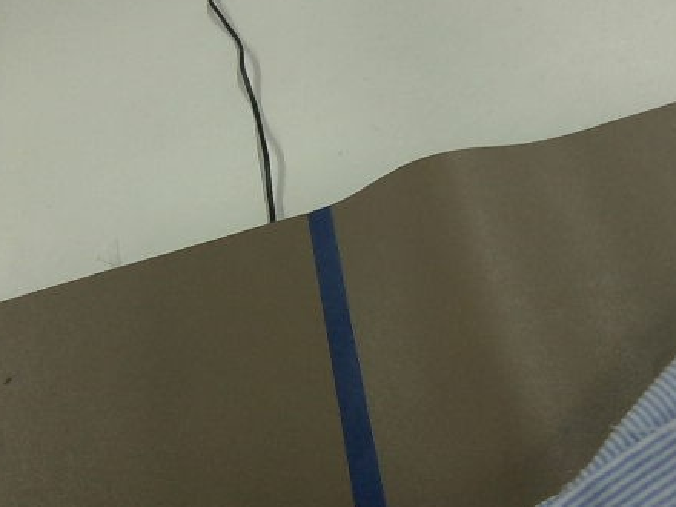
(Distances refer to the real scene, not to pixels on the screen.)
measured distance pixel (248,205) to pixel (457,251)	210 mm.
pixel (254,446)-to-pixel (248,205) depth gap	200 mm.
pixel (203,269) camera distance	295 mm.
